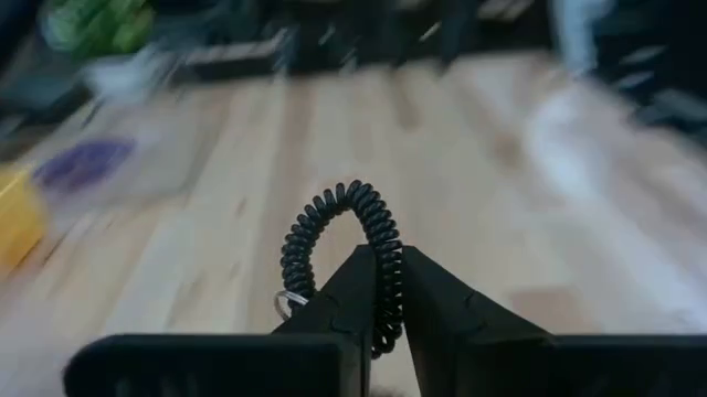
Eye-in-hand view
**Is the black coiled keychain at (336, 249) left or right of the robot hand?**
Left.

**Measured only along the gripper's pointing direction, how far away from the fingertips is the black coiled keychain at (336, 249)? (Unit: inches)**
6 inches.

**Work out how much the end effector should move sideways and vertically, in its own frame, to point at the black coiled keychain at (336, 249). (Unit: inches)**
Left by 1 inch, then down by 3 inches.

